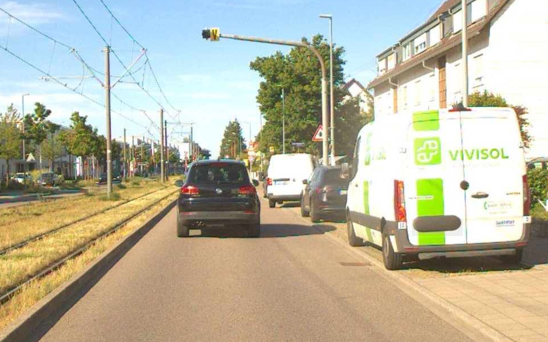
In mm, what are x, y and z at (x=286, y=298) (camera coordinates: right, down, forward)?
(140, 1450, 10939)

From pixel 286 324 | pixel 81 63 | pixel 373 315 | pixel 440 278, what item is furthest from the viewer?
pixel 81 63

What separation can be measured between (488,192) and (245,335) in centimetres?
574

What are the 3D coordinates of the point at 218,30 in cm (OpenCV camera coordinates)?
(-180, -439, 2975)

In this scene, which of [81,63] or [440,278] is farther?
[81,63]

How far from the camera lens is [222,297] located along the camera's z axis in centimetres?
1094

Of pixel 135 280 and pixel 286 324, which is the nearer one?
pixel 286 324

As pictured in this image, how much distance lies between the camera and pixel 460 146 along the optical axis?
13.0m

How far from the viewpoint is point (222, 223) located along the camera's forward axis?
19.3 meters

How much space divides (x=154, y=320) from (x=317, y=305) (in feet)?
6.74

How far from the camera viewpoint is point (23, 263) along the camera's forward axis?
14.4 m

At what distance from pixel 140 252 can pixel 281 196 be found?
18.1 meters

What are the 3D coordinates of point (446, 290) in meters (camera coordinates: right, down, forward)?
(2.12, 1.40, 11.35)

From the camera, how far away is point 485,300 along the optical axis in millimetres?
10377

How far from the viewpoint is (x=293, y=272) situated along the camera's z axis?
44.6ft

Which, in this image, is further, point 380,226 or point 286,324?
point 380,226

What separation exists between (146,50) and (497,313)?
36742 millimetres

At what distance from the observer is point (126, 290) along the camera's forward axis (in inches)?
446

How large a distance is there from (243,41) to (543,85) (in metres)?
16.2

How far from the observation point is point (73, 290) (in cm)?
1076

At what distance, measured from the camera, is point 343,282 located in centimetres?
1236

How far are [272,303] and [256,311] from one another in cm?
70

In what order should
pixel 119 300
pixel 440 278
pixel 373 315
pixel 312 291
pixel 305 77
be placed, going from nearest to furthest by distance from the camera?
1. pixel 373 315
2. pixel 119 300
3. pixel 312 291
4. pixel 440 278
5. pixel 305 77
